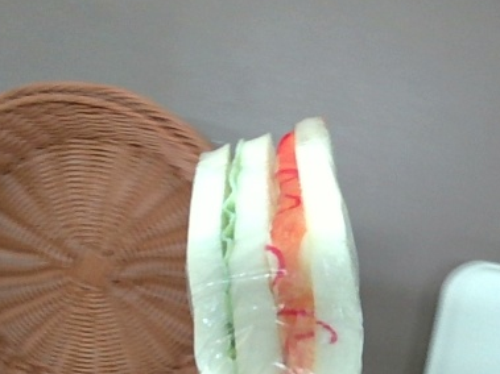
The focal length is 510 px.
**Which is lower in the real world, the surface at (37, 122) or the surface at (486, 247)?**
the surface at (486, 247)

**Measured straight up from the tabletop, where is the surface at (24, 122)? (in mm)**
38 millimeters

